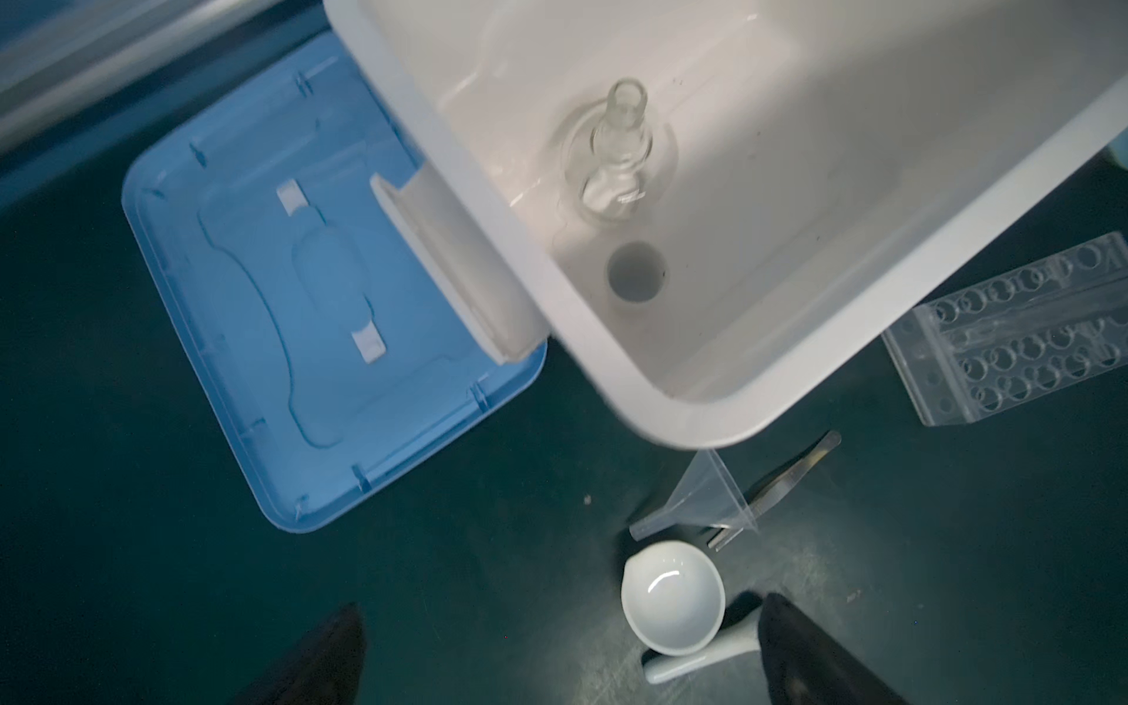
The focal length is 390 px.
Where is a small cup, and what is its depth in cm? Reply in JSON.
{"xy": [636, 272], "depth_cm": 30.4}
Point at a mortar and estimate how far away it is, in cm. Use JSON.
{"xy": [671, 610], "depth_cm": 26.6}
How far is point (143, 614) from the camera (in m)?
0.303
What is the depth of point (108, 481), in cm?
31.8
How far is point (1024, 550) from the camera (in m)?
0.264
